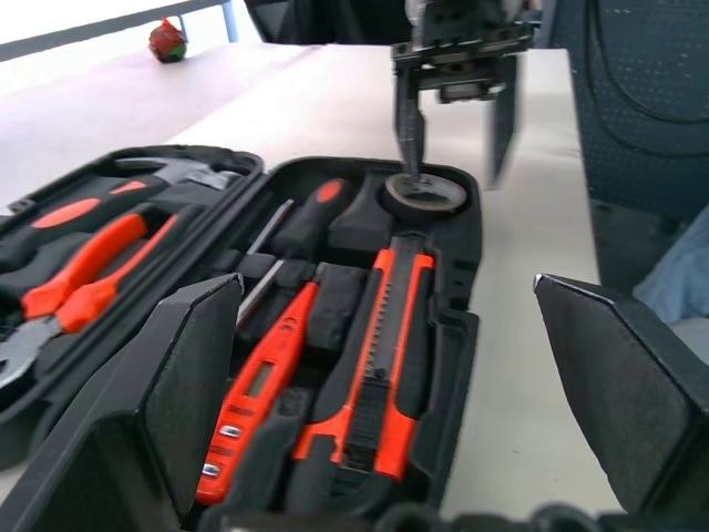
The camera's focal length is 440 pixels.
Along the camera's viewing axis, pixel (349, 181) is 31.3 centimeters out.
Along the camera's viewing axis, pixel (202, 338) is 7.7 centimeters out.
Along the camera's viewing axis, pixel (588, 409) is 8.0 centimeters out.
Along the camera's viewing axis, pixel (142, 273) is 22.1 centimeters out.
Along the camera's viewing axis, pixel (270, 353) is 18.3 centimeters out.
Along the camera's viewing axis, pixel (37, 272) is 23.0 centimeters out.
